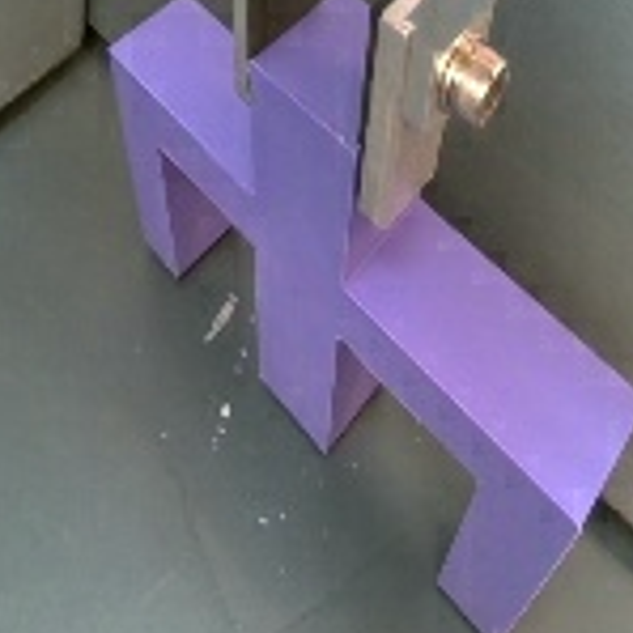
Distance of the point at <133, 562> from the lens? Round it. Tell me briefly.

Somewhere near 20 centimetres.

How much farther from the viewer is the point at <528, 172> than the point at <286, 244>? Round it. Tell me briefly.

Estimated 3 centimetres.

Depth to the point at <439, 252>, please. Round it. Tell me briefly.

Roughly 18 centimetres from the viewpoint.

